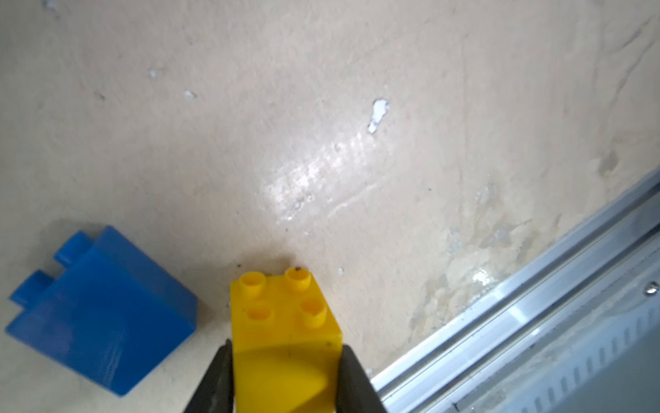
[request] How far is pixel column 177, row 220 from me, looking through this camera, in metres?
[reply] ~0.087 metres
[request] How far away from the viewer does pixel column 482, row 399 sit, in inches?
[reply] ~7.5 inches
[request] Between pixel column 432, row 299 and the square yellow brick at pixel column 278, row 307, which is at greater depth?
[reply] pixel column 432, row 299
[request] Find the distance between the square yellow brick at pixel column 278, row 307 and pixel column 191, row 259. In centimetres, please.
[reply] ~3.4 centimetres
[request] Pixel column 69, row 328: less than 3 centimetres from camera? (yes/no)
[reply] no
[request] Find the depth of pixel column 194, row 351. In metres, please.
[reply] ~0.104 metres
